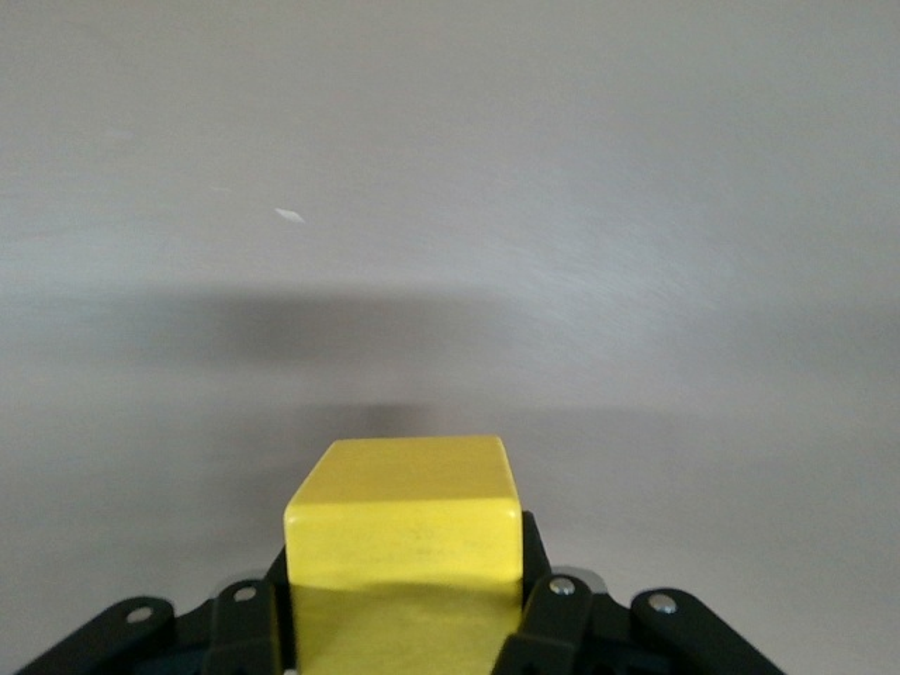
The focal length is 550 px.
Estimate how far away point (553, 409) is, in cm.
23.8
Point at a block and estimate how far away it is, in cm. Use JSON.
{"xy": [404, 526], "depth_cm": 11.4}
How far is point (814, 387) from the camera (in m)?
0.24
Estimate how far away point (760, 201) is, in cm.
23.2
